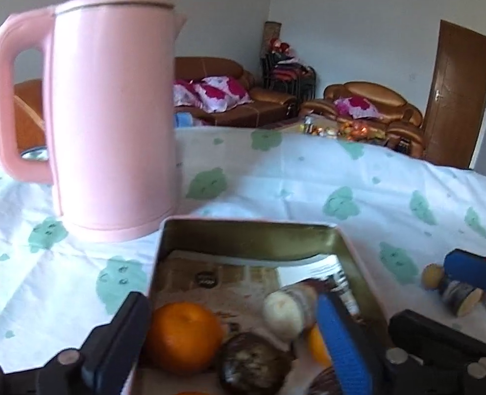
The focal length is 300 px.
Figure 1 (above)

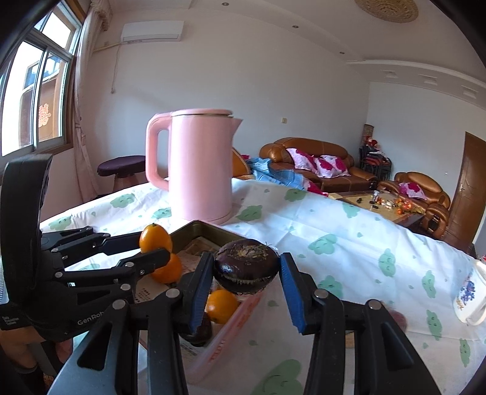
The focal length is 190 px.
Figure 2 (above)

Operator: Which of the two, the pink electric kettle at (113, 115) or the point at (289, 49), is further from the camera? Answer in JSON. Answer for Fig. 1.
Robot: {"value": "point at (289, 49)"}
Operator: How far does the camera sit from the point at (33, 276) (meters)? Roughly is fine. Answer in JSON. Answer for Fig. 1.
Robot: {"value_m": 0.2}
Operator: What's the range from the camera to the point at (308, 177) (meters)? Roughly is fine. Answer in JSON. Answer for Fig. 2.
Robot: {"value_m": 2.1}
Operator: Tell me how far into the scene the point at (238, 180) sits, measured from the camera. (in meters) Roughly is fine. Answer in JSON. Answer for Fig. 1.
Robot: {"value_m": 0.4}
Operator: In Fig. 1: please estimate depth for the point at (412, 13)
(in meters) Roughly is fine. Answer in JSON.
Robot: {"value_m": 3.1}
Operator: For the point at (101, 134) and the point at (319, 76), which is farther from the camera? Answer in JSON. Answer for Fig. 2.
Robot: {"value": "point at (319, 76)"}
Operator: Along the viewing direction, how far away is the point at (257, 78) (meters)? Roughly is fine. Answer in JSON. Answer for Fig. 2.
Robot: {"value_m": 2.2}
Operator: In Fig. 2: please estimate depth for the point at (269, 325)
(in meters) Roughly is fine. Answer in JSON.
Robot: {"value_m": 0.2}
